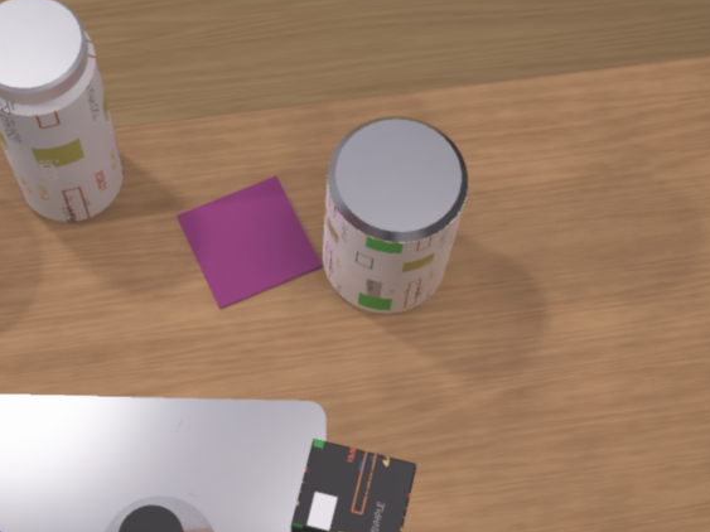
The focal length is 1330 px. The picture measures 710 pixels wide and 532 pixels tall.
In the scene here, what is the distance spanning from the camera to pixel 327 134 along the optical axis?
32.64 inches

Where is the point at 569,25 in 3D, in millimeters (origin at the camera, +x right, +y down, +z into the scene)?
(275, -308, 1718)

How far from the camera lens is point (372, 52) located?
66.48 inches

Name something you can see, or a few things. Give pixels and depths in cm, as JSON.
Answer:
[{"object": "can", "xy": [391, 213], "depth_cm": 68.7}, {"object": "tile", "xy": [249, 242], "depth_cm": 79.5}, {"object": "box", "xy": [347, 525], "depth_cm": 53.5}]

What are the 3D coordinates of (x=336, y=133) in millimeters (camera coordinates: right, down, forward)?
(-12, -83, 830)

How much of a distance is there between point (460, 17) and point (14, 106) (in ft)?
3.653

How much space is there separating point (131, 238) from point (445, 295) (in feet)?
0.626

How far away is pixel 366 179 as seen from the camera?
694mm

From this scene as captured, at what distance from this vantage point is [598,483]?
74.9 cm

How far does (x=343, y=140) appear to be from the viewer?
70.6 cm

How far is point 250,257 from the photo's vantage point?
0.791m

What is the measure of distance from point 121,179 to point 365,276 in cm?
17.0

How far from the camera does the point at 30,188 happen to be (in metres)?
0.759

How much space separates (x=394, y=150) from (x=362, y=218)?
4.3 cm

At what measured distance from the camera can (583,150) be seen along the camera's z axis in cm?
83.3
